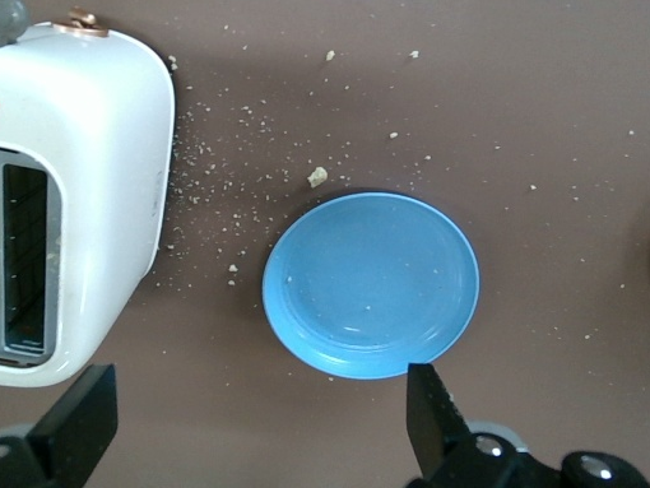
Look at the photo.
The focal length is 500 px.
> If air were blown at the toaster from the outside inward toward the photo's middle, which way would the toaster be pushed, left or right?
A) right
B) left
A
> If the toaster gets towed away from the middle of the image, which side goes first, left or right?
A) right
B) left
B
